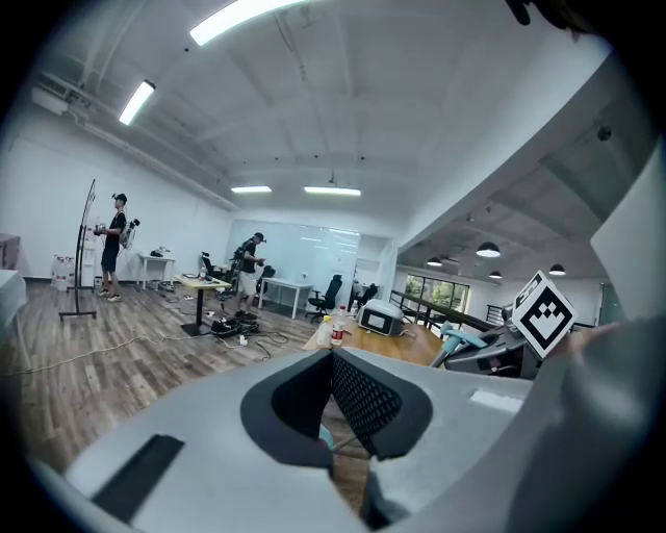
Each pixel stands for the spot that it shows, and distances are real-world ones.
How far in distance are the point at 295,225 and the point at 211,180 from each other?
9.497 feet

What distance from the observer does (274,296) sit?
441.4 cm

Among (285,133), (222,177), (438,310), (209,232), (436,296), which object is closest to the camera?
(438,310)

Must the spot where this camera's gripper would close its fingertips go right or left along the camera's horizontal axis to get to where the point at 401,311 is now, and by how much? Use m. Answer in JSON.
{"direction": "right", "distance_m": 0.536}

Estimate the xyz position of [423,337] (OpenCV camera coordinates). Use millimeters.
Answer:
(752, 573, 1131)

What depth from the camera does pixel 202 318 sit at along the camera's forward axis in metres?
2.161

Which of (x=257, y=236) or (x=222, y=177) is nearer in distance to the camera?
(x=257, y=236)

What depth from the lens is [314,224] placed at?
14.351 feet

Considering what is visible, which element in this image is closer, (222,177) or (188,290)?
(188,290)

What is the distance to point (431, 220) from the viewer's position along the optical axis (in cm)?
210.4

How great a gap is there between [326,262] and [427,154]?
334.2cm

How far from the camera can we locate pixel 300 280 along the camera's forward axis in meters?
4.272

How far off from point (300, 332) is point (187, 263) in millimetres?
3904

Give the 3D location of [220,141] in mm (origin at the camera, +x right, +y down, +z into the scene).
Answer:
(-2666, -3053, 2686)

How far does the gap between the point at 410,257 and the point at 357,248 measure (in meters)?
3.029

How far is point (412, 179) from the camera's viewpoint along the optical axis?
3.033 metres

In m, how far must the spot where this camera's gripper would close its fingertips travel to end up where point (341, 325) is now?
0.803

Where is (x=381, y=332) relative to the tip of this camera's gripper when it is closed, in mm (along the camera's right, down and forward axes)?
(372, 438, 1014)

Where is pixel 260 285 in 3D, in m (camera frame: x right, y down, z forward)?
(-1.889, 0.468, 3.991)

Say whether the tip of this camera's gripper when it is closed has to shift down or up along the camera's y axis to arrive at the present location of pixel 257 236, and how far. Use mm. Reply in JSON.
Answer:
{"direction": "up", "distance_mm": 674}

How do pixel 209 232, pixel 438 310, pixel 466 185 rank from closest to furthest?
pixel 466 185 → pixel 438 310 → pixel 209 232

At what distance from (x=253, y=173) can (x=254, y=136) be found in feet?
3.938

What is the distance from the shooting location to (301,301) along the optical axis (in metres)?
4.205

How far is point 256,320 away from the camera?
2780mm

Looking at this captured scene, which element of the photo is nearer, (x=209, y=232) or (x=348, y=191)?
(x=348, y=191)

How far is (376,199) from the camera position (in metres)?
4.055

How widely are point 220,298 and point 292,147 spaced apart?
3962 mm
